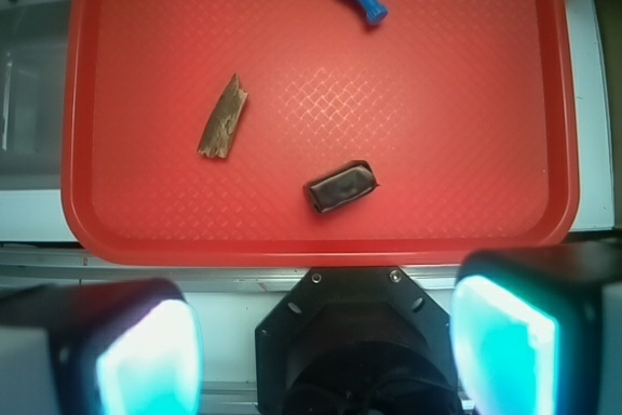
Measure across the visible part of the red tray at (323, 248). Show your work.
Real size ≈ 40.3 cm
Opposite edges: (66, 89), (571, 89)
Apparent size = 571 − 66 = 505 px
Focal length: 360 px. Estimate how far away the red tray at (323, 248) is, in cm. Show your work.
Distance = focal length × real size ÷ apparent size = 360 × 40.3 ÷ 505 = 28.7 cm
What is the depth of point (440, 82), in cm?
28.5
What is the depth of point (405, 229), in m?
0.278
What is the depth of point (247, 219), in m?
0.275
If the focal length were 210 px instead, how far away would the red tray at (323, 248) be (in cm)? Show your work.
Distance = focal length × real size ÷ apparent size = 210 × 40.3 ÷ 505 = 16.8 cm
